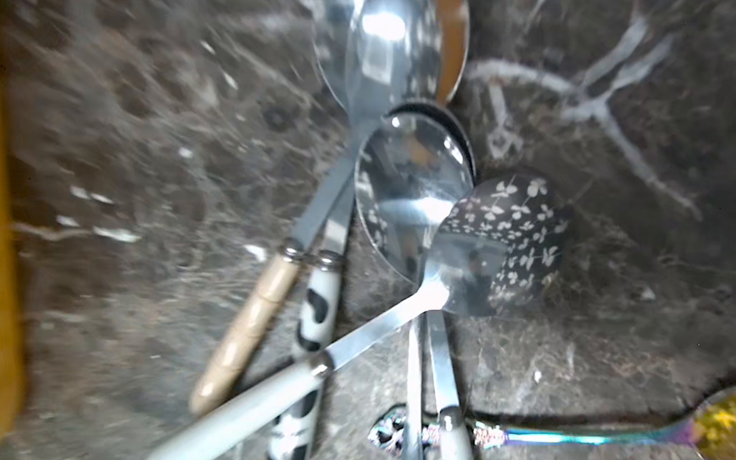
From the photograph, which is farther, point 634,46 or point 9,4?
point 9,4

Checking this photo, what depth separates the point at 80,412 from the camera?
0.205 meters

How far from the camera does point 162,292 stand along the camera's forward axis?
0.602ft

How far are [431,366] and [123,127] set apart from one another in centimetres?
14.0

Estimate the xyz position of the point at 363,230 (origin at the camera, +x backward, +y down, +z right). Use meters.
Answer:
(-0.155, 0.001, 0.000)

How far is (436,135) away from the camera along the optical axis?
127 millimetres

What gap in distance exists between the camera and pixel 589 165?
128mm

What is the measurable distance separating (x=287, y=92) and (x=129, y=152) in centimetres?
6.7

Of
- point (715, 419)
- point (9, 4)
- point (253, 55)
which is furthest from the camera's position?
point (9, 4)

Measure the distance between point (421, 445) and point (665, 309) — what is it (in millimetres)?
98

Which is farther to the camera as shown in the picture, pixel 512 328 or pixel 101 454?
pixel 101 454

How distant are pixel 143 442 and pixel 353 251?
0.129m

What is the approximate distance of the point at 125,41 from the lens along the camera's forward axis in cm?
17.5

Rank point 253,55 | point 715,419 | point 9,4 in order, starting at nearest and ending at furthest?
1. point 715,419
2. point 253,55
3. point 9,4

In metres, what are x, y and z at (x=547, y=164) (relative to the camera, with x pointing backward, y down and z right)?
(-0.132, -0.019, 0.058)

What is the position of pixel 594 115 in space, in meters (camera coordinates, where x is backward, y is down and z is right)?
(-0.126, -0.033, 0.070)

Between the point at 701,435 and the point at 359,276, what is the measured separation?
12.7 cm

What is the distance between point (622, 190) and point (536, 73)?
0.043 metres

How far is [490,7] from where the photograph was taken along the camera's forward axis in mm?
134

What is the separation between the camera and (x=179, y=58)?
0.170 m

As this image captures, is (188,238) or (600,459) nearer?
(600,459)

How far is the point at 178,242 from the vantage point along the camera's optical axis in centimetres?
17.9

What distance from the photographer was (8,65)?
192mm
